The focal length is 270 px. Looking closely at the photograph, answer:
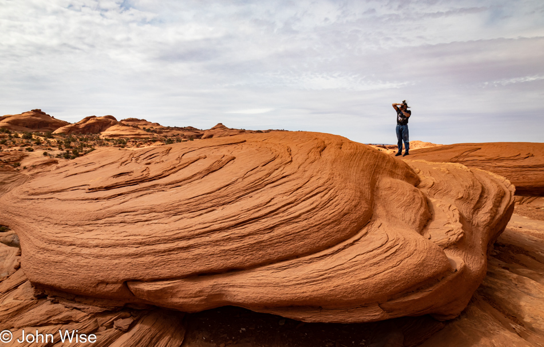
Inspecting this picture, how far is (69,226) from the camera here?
175 inches

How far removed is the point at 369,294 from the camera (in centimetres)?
330

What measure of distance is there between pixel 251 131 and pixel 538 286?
82.4 feet

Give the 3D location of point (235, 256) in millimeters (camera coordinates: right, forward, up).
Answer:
(-491, 3641, -1111)

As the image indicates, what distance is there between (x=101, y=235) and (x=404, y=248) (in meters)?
4.33

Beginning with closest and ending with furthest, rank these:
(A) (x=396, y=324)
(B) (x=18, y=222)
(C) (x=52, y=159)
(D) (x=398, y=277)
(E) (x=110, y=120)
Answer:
(D) (x=398, y=277) → (A) (x=396, y=324) → (B) (x=18, y=222) → (C) (x=52, y=159) → (E) (x=110, y=120)

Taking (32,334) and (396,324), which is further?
(396,324)

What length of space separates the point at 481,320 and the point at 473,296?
2.19ft

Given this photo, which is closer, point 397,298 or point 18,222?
point 397,298

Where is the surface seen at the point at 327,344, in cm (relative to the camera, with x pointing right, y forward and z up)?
(81, 400, -250)

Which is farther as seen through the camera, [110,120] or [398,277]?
[110,120]

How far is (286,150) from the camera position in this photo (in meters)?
5.94

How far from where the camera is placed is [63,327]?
367cm

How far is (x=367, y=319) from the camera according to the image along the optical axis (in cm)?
343

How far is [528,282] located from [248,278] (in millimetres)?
5533

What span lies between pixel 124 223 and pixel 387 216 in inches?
166

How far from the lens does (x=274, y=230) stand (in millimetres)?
3850

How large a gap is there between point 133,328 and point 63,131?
143 ft

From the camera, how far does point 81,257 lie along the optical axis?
12.8 ft

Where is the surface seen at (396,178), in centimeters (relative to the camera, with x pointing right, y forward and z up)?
(275, 605, -10)

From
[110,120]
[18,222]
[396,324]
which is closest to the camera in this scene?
[396,324]

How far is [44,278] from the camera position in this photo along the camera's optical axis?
3980mm

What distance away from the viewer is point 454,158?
11539 mm
